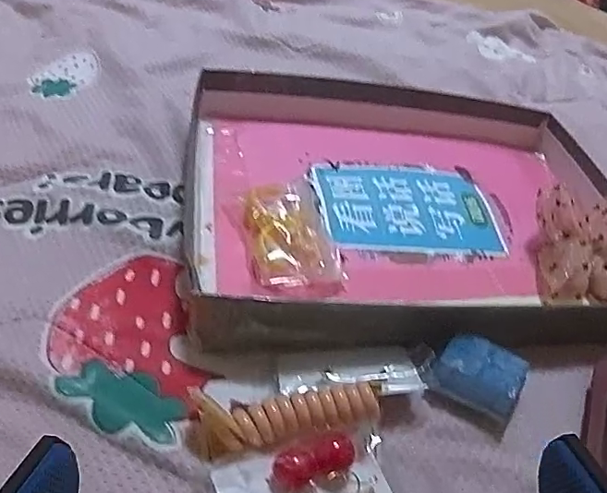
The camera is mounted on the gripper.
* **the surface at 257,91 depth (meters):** 0.422
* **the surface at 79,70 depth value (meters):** 0.433
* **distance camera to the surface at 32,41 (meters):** 0.467
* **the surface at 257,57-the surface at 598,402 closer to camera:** surface at 598,402
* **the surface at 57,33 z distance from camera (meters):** 0.482
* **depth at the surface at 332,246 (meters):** 0.328
